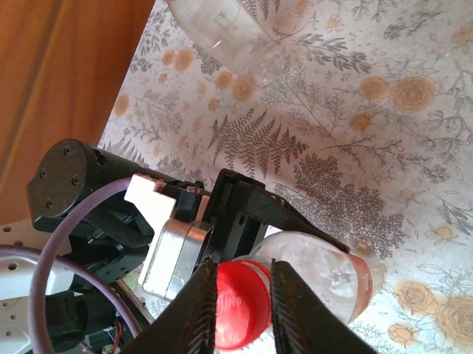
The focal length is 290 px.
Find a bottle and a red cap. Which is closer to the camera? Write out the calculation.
Bottle: pixel (219, 26), depth ≈ 28.9 cm
Red cap: pixel (244, 306), depth ≈ 10.1 cm
Compare the depths: 10.1 < 28.9
Answer: red cap
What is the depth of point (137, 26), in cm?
62.2
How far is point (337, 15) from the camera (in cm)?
35.3
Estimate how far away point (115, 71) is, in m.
0.631
